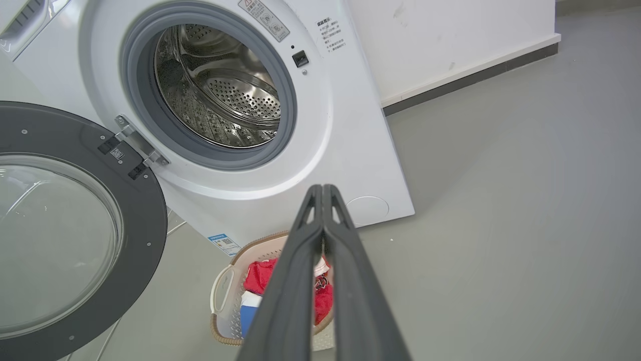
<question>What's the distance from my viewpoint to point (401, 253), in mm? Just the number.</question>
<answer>610</answer>
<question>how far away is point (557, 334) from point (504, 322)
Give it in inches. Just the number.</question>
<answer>3.0</answer>
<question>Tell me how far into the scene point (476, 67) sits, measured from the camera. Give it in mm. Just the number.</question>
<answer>930</answer>
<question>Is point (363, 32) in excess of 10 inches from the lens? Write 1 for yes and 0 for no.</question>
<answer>1</answer>
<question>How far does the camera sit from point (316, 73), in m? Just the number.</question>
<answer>0.431</answer>
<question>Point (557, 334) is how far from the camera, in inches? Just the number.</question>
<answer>15.0</answer>
